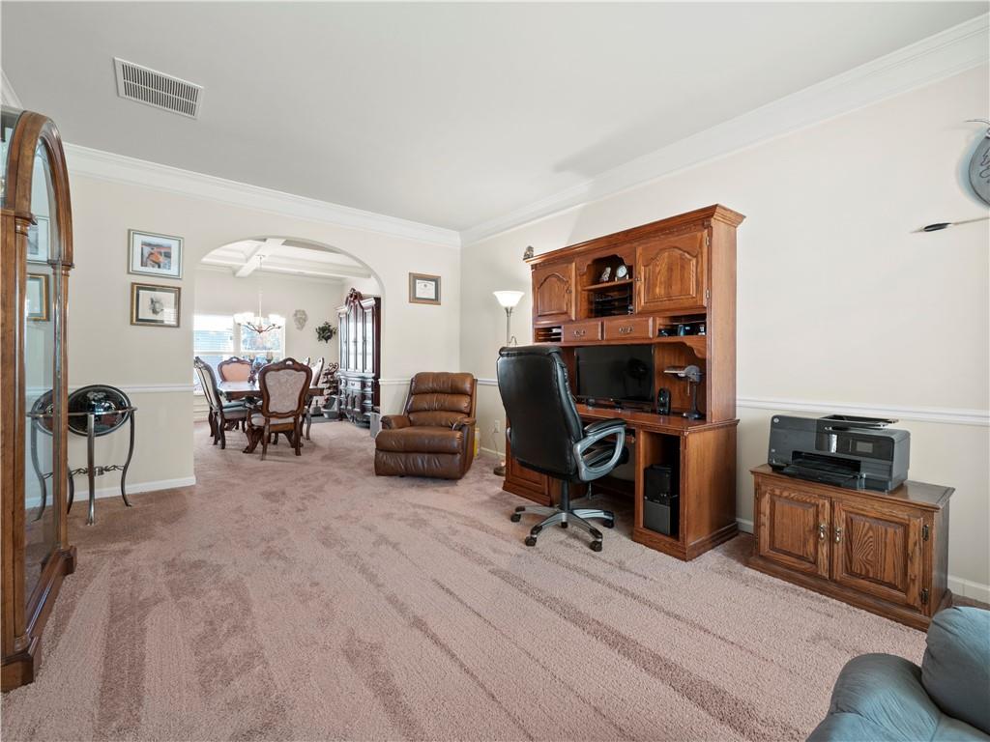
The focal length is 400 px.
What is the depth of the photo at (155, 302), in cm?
336.9
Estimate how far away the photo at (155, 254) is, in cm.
336.3
